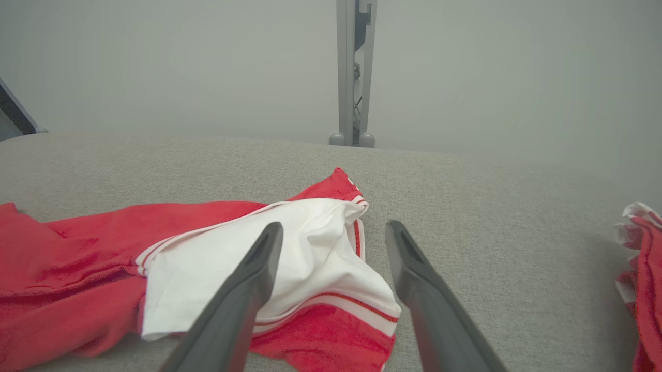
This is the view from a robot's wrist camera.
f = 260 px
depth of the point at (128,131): 73.5 centimeters
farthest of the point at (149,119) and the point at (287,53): The point at (149,119)
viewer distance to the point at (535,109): 52.6 centimeters
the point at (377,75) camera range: 55.1 centimeters
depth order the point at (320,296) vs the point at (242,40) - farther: The point at (242,40)
